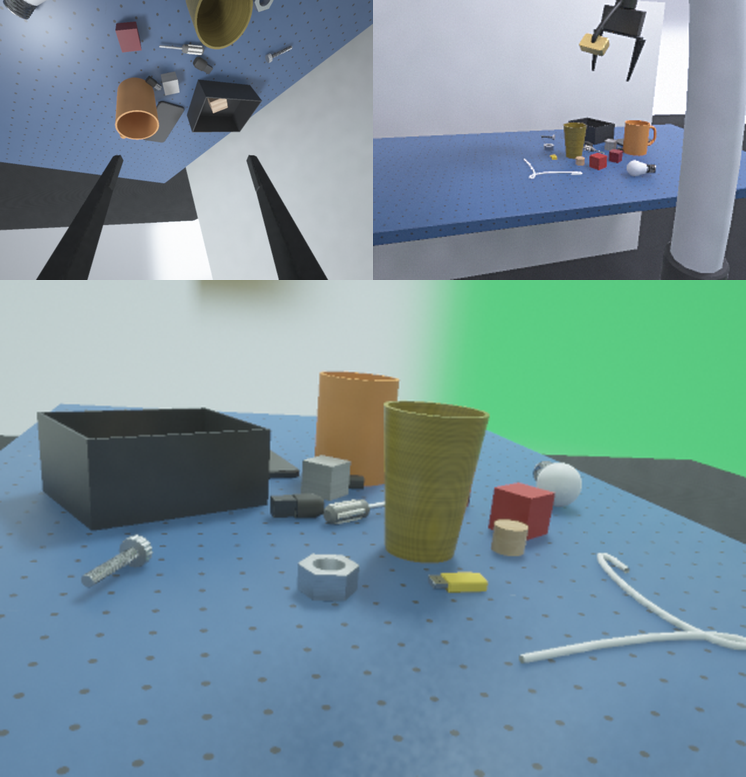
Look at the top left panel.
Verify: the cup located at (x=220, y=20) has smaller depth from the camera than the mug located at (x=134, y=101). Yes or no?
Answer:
yes
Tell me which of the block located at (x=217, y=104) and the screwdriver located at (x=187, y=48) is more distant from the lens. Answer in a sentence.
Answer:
For the block located at (x=217, y=104) versus the screwdriver located at (x=187, y=48), the deeper object is the block.
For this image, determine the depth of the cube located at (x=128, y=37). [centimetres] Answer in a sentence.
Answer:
The distance from the camera to the cube located at (x=128, y=37) is 25.7cm.
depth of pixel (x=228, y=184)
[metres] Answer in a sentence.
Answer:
From where the picture was taken, pixel (x=228, y=184) is about 0.736m away.
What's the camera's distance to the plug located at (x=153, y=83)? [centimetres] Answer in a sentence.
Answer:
The range from the camera to the plug located at (x=153, y=83) is 35.0cm.
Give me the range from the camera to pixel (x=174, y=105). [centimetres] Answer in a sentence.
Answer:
The camera sees pixel (x=174, y=105) at a depth of 41.7cm.
